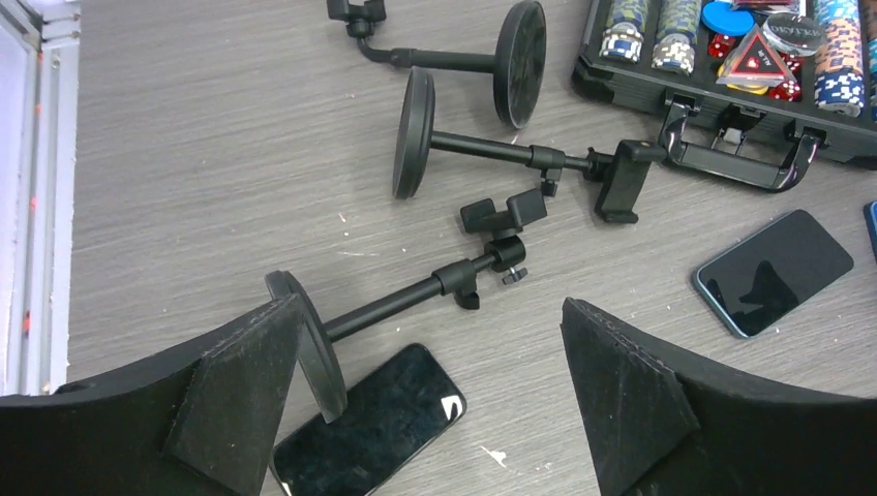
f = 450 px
> does the gripper's pointing line pass within 2 inches of the phone stand at x=516, y=64
no
> How far is the phone stand at x=516, y=64 in front of your fingers, counting only the gripper's forward direction (inches)?
roughly 11.7 inches
